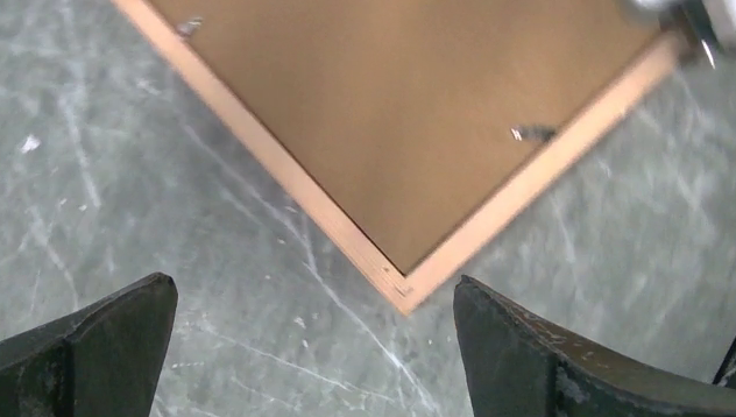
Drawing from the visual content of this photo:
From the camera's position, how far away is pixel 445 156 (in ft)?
0.933

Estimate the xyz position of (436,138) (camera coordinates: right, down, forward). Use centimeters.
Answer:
(3.8, -3.9, 28.7)

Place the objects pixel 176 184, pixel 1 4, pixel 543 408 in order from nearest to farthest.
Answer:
1. pixel 543 408
2. pixel 176 184
3. pixel 1 4

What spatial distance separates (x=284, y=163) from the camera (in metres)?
0.289

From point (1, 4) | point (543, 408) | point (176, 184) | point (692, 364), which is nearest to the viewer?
point (543, 408)

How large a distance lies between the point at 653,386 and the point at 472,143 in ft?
0.723

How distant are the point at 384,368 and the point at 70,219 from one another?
22.5cm

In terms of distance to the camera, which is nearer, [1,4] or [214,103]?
[214,103]

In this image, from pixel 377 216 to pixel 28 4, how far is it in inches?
11.55

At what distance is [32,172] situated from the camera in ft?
1.066

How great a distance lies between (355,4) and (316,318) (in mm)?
189

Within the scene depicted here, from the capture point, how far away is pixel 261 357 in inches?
11.69

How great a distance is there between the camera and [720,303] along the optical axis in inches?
11.01

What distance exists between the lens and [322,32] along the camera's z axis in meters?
0.302

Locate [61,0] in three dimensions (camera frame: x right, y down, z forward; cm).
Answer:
(-21.5, -14.6, 33.8)

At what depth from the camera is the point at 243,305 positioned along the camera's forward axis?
0.301m

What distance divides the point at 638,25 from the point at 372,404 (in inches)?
10.16

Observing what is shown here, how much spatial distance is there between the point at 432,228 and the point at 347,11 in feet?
0.457

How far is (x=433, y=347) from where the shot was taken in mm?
289

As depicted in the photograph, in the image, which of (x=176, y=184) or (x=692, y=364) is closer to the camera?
(x=692, y=364)

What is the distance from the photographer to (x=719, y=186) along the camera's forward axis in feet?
0.941

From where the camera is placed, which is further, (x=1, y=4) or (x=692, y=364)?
(x=1, y=4)

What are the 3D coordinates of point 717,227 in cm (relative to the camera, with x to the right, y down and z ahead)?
(19.0, 1.1, 28.4)
